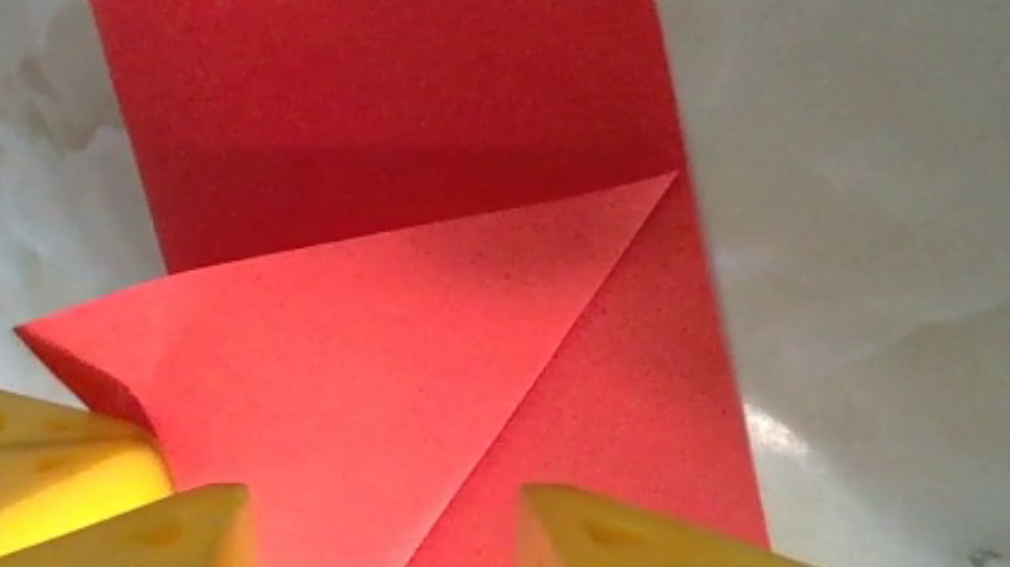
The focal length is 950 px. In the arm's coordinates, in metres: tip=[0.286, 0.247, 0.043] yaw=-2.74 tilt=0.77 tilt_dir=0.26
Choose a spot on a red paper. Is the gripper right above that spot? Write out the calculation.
Red paper: pixel (384, 381)
Going straight down, the gripper lands at: (573, 394)
Gap right in the image ≈ -0.028 m
Gap up in the image ≈ -0.009 m
Image right, in the arm's axes = (cos(yaw), sin(yaw)) = (cos(-2.74), sin(-2.74)) = (-0.920, -0.391)
Image up, in the arm's axes = (-sin(yaw), cos(yaw)) = (0.391, -0.920)
Move = gap right · image right + gap up · image up = -0.028 · (-0.920, -0.391) + (-0.009) · (0.391, -0.920) = (0.022, 0.019) m
New position = tip + move = (0.286, 0.247) + (0.022, 0.019) = (0.308, 0.266) m
Distance to move = √(0.022² + 0.019²) = 0.029 m
Lined up (within 0.02 m)? 0.029 ≥ 0.02, so no
